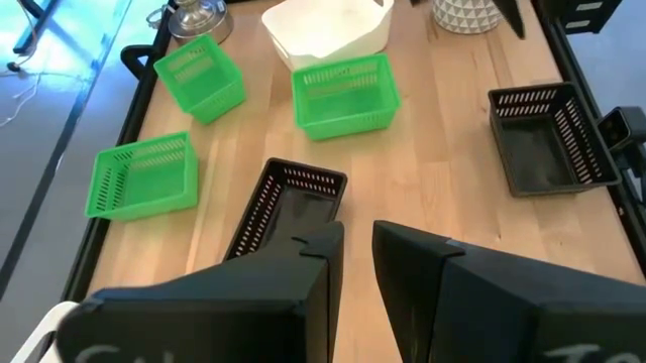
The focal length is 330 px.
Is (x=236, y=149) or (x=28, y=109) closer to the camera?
(x=236, y=149)

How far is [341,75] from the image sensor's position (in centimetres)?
54.7

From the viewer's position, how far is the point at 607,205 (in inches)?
16.00

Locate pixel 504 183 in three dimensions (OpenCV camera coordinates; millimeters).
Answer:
(243, -3, 442)

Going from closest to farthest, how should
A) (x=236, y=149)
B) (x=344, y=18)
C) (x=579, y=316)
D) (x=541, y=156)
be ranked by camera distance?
1. (x=579, y=316)
2. (x=541, y=156)
3. (x=236, y=149)
4. (x=344, y=18)

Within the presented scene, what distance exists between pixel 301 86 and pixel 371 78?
4.75 inches

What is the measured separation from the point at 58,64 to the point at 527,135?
2.663 metres

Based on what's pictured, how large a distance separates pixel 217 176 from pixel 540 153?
1.571ft

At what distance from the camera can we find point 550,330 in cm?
4.0

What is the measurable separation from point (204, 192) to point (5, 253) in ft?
5.290

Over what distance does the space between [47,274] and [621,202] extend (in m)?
1.879

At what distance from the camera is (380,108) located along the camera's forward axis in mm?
532

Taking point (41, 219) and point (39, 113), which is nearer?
point (41, 219)

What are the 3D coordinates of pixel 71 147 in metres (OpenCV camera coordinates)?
(-1.349, -0.199, 1.712)

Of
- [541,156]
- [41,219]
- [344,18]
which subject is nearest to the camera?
[541,156]

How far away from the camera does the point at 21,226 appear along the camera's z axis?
1.523 m

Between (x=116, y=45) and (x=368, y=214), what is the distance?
2.343 m

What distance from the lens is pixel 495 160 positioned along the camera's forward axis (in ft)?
1.507

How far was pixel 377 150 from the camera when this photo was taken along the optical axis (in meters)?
0.497

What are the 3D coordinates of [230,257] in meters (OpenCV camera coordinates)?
(-0.113, 0.086, 0.389)

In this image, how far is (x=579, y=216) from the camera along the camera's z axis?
0.406 m

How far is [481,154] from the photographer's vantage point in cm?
46.8

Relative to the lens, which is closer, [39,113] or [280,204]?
[280,204]
